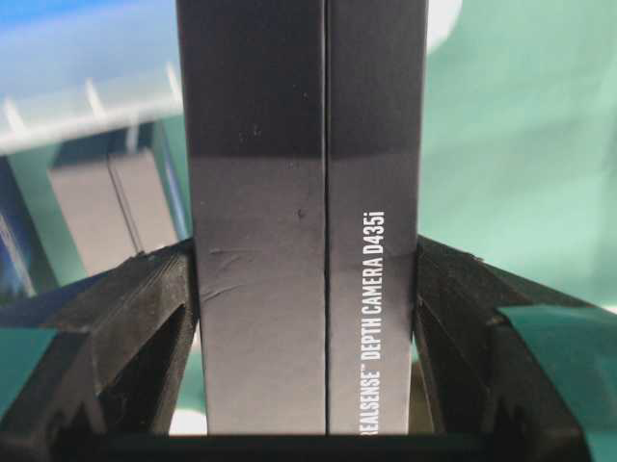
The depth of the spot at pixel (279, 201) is 14.4cm.
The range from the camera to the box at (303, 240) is 14.7cm.
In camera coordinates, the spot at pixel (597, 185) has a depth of 49.9cm.
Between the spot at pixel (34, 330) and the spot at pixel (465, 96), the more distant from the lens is the spot at pixel (465, 96).
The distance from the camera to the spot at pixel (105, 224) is 33.6cm.
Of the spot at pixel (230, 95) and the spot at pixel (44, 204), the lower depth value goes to the spot at pixel (230, 95).
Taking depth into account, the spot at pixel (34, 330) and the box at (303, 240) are 6.8cm apart.
